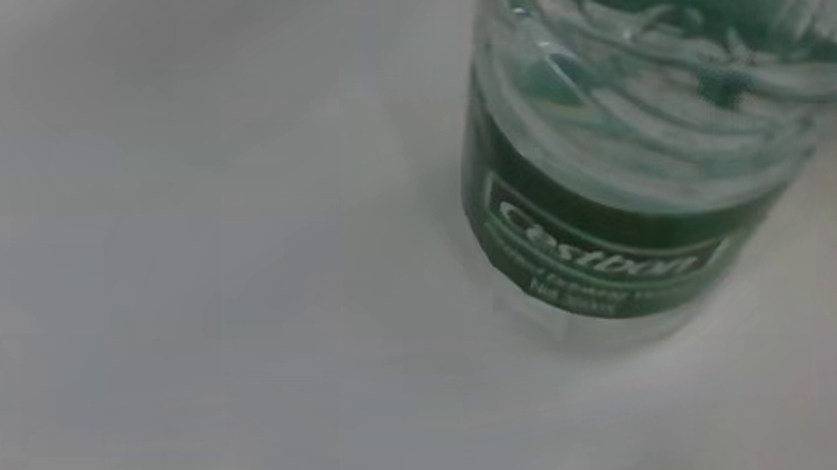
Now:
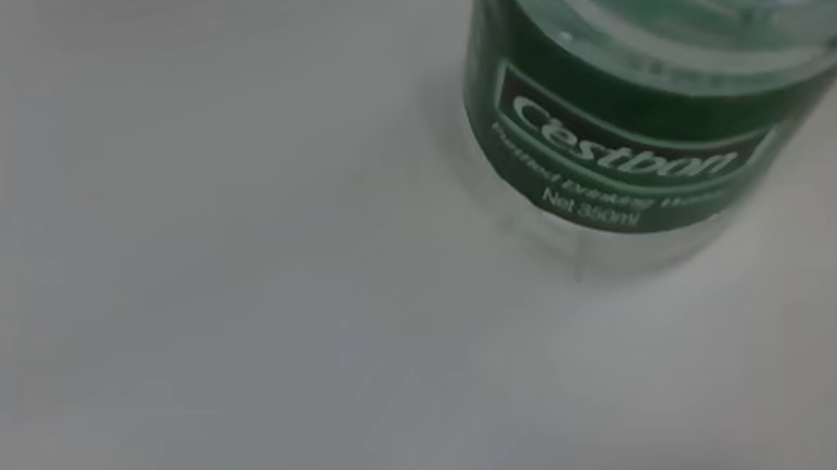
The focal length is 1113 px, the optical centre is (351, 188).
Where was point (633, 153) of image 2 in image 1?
[605, 256]
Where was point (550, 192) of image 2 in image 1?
[536, 282]
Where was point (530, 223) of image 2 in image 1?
[519, 305]
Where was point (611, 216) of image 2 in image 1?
[591, 304]
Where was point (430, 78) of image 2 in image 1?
[431, 164]
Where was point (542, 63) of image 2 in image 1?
[525, 181]
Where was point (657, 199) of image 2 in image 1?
[630, 292]
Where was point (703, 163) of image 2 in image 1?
[667, 265]
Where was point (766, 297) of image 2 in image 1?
[735, 370]
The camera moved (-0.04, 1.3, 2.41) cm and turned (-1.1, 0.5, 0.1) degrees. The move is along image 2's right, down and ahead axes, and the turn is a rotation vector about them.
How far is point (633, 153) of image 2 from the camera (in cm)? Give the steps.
In image 1: (605, 256)
Lens distortion: small
Without the rotation = (605, 256) rotated by (1.1, -0.5, -0.1) degrees = (595, 234)
Disparity in y = 234 - 153 = 81 px
Pixels from centre = 234 - 188 = 46 px
Depth = (focal length * move down - pixels from centre * move ahead) / disparity = (1113 * 1.3 - 46 * 2.41) / 81 = (1446.9 - 110.86) / 81 = 1336.04 / 81 = 16.5 cm
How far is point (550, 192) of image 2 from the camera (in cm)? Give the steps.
In image 1: (536, 282)
Lens distortion: small
Without the rotation = (536, 282) rotated by (1.1, -0.5, -0.1) degrees = (526, 260)
Disparity in y = 260 - 192 = 68 px
Pixels from centre = 260 - 188 = 72 px
Depth = (focal length * move down - pixels from centre * move ahead) / disparity = (1113 * 1.3 - 72 * 2.41) / 68 = (1446.9 - 173.52) / 68 = 1273.38 / 68 = 18.7 cm
